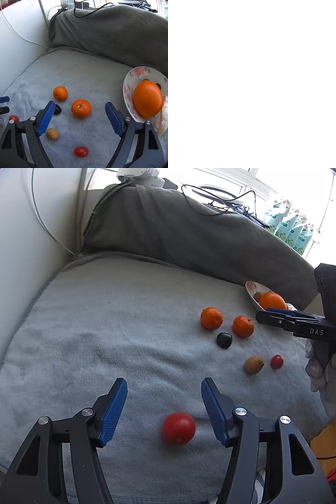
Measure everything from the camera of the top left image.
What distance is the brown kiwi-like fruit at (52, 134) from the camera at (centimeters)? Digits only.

11.8

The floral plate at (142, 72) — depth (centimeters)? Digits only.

17.9

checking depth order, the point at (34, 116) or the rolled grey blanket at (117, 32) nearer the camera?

point at (34, 116)

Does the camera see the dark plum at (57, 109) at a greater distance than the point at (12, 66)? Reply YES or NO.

NO

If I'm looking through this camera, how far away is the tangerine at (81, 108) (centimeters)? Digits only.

14.3

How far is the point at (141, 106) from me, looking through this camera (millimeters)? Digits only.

113

